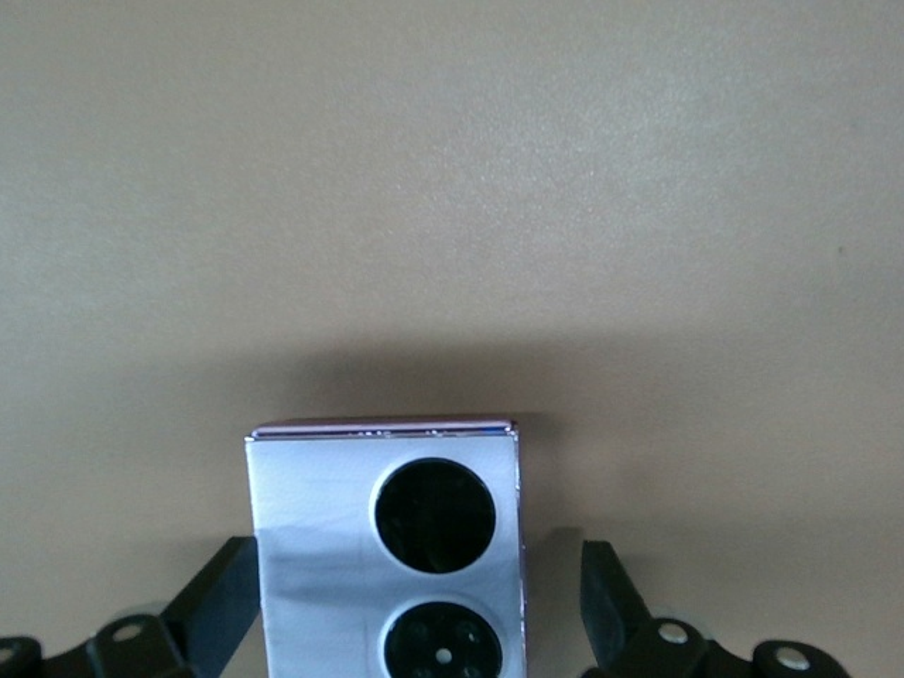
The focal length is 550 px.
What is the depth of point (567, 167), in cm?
14.7
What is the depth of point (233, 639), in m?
0.136
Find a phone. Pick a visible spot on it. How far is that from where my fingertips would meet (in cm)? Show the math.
Where the fingertips would meet: pixel (422, 552), depth ≈ 16.4 cm
Phone: pixel (387, 521), depth ≈ 14.4 cm
Forward = object depth - fingertip depth = 14.4 - 16.4 = -2.0 cm
Right of the fingertips ≈ -0.8 cm
Down from the fingertips ≈ -1.6 cm
Distance = sqrt(forward^2 + right^2 + down^2) = sqrt((-2.0)^2 + (-0.8)^2 + (-1.6)^2) = 2.7 cm
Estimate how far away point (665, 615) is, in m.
0.157
